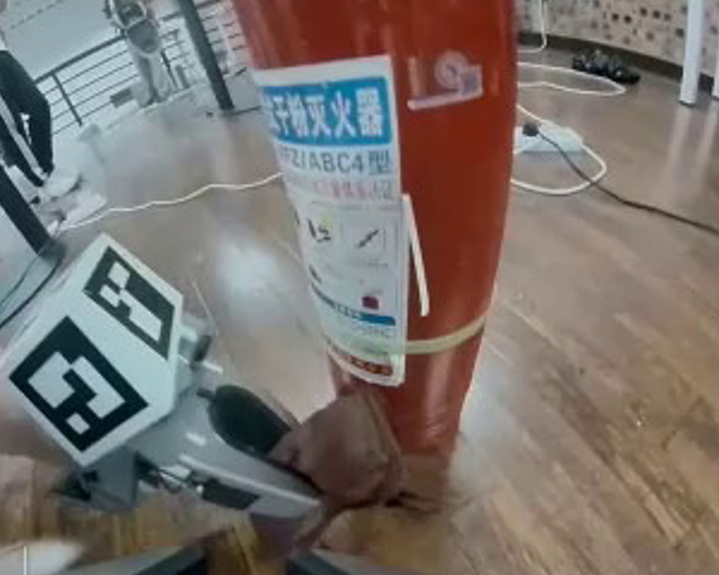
Pixel (85, 94) is more remote from the camera than the extinguisher at (375, 92) by 344.8 cm.
The range from the camera to pixel (41, 255) is 82.6 cm.
Comparing the cloth at (365, 451) with pixel (425, 482), the nearer to the camera is the cloth at (365, 451).
distance from pixel (77, 252) to the extinguisher at (375, 92) is roughly 95.3 cm
Measured from the camera, pixel (77, 252) is 76.8 cm away.
Seen from the camera, pixel (68, 382) lies at a depth of 11.3 cm.
The camera sees pixel (348, 116) at a depth of 14.5 cm.
Measured from the camera, pixel (370, 216) is 17.2 cm away.
